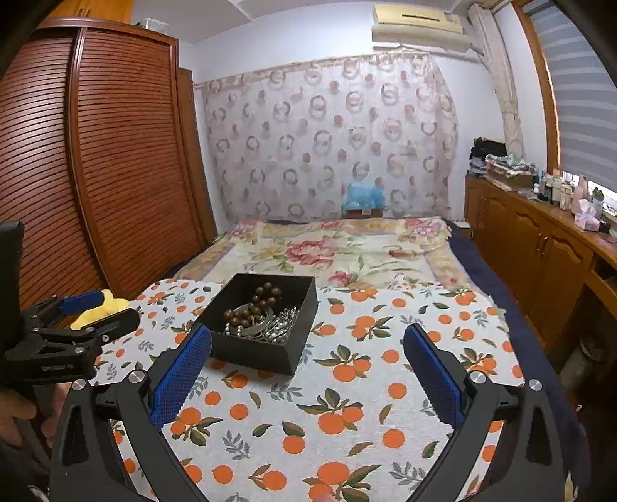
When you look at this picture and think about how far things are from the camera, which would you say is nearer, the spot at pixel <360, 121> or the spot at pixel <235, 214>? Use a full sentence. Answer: The spot at pixel <360, 121> and the spot at pixel <235, 214> differ in depth, and the closer of them is the spot at pixel <360, 121>.
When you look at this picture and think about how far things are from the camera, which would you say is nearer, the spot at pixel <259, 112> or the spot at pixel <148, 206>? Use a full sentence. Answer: The spot at pixel <259, 112> and the spot at pixel <148, 206> differ in depth, and the closer of them is the spot at pixel <148, 206>.
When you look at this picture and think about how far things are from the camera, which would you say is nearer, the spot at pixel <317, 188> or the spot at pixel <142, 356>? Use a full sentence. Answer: The spot at pixel <317, 188> and the spot at pixel <142, 356> differ in depth, and the closer of them is the spot at pixel <142, 356>.
